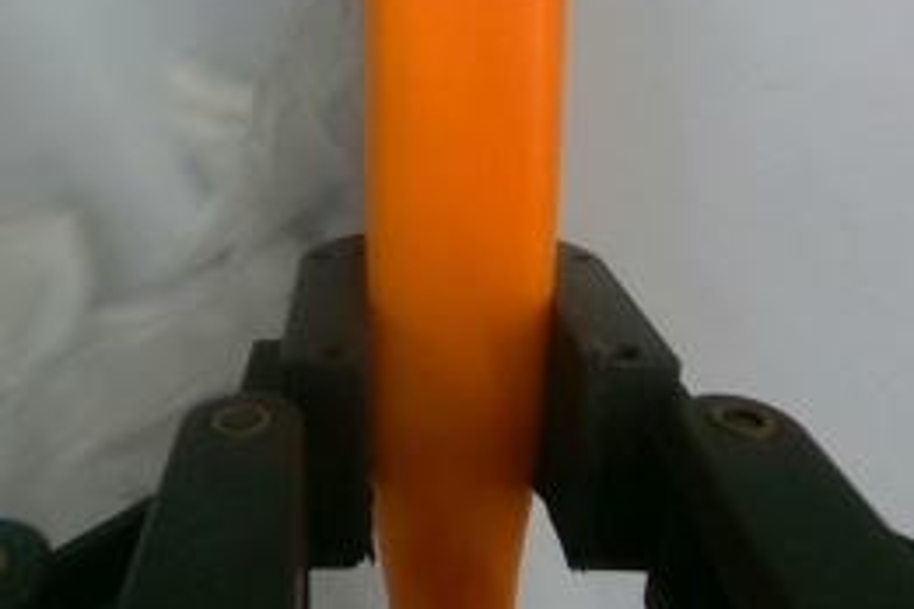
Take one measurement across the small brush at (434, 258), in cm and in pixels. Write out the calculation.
Physical size ≈ 2.2 cm
Endpoints: (365, 258), (555, 258)
Size in the image = 555 − 365 = 190 px
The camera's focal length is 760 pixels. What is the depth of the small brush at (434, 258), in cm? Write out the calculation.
Distance = focal length × physical size ÷ size in the image = 760 × 2.2 ÷ 190 = 8.8 cm
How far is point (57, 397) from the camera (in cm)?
14.5
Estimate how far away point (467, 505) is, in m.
0.092
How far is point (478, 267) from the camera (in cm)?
8.6
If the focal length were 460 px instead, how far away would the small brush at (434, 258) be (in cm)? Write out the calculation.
Distance = focal length × physical size ÷ size in the image = 460 × 2.2 ÷ 190 = 5.3 cm
